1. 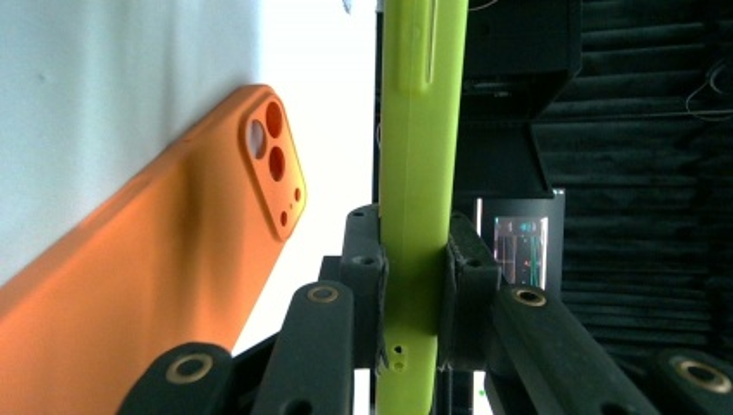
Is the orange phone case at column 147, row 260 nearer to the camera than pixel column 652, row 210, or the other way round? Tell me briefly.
The orange phone case at column 147, row 260 is closer to the camera.

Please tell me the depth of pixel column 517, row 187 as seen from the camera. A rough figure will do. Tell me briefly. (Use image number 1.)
Estimated at 1.3 meters.

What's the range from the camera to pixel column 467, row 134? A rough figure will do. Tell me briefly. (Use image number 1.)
About 1.4 meters.

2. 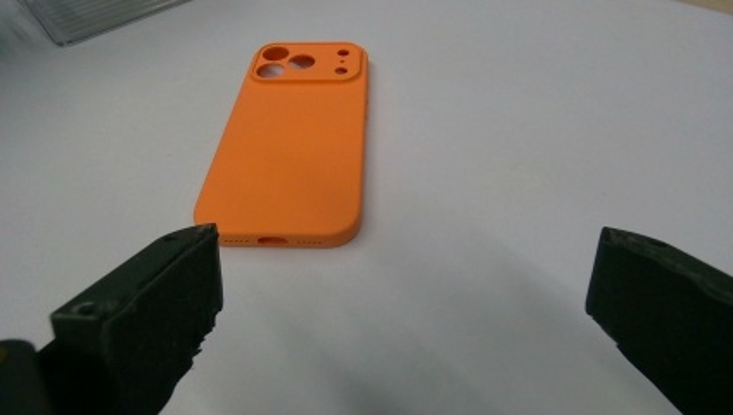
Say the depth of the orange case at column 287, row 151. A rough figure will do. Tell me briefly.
Roughly 0.2 meters.

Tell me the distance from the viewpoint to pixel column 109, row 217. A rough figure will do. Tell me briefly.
I'd estimate 0.2 meters.

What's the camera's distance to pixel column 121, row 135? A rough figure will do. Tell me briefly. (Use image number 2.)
I'd estimate 0.2 meters.

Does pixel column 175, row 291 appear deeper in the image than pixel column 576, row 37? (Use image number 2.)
No.

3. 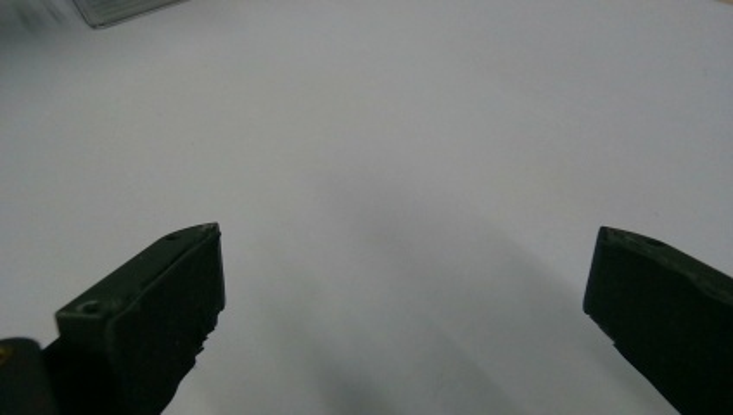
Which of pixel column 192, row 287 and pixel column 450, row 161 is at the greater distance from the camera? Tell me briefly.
Pixel column 450, row 161 is the farther one.

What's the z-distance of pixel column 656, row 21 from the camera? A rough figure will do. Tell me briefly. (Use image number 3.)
0.3 meters from the camera.

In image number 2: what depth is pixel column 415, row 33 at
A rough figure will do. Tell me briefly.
Depth: 0.3 meters.

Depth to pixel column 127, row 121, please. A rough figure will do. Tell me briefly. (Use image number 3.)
It's roughly 0.2 meters from the lens.

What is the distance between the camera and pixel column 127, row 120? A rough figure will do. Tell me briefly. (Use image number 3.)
Roughly 0.2 meters.

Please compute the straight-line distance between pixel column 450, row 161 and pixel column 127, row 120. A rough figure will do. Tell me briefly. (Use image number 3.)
Approximately 0.2 meters.

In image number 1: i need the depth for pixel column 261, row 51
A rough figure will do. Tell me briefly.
The depth is 0.2 meters.

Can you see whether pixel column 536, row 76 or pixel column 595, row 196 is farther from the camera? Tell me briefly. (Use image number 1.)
Pixel column 595, row 196, by depth.

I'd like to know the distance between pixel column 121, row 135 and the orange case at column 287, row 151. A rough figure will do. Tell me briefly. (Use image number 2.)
~0.1 meters

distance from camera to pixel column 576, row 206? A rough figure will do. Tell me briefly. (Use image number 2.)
It's roughly 0.2 meters from the lens.

